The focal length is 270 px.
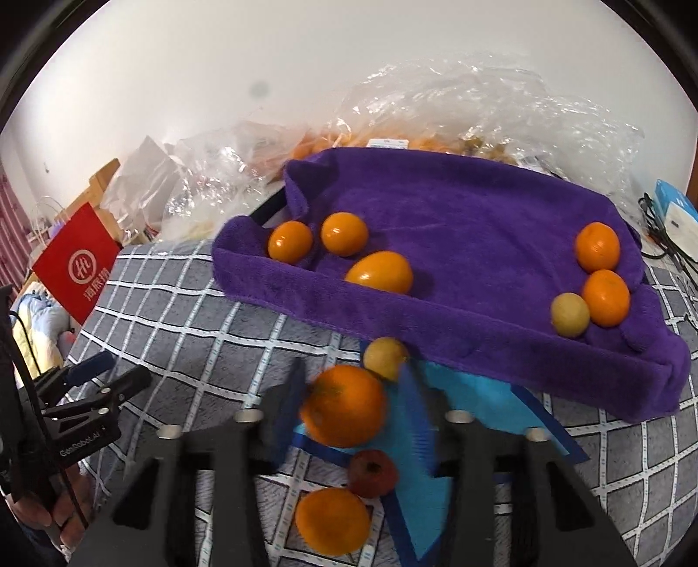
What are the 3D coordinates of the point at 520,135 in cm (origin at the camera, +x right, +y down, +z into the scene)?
(20.3, -19.9, 24.1)

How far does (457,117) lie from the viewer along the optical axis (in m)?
0.278

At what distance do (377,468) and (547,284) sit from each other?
0.164 metres

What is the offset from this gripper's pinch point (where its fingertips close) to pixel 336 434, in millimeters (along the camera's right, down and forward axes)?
(-9, 20, -27)

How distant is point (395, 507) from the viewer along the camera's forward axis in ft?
0.313

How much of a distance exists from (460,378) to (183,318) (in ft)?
0.676

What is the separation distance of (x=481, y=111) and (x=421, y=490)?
39.7cm

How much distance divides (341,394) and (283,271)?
0.262 ft

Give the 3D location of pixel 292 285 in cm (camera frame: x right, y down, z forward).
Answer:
(-3.6, -0.7, 15.5)

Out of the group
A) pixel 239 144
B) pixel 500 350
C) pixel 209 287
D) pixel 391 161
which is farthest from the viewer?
pixel 239 144

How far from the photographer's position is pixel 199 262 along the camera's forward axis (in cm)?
22.9

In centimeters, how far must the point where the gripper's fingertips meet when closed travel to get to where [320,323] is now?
4.7

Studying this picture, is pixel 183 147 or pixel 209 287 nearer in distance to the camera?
pixel 209 287

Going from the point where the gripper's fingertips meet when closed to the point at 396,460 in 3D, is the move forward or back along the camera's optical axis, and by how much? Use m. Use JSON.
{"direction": "back", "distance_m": 0.018}

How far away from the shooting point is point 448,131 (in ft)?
0.943

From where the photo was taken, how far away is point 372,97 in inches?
11.37

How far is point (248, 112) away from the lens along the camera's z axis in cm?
38.9

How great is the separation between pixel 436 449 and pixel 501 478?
69mm

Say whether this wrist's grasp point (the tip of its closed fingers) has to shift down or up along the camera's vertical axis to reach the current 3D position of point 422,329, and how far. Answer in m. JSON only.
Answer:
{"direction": "up", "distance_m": 0.021}

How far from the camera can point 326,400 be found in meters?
0.107

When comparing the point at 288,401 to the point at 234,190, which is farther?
the point at 234,190

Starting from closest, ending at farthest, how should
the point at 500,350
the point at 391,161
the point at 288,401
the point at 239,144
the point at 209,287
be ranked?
1. the point at 288,401
2. the point at 500,350
3. the point at 209,287
4. the point at 391,161
5. the point at 239,144

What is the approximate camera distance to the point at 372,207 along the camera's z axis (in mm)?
243

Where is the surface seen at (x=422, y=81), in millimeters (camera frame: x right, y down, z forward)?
(88, -287, 265)

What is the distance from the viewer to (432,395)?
8.7 cm

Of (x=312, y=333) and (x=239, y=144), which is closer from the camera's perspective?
(x=312, y=333)

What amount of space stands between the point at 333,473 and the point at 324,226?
6.30 inches
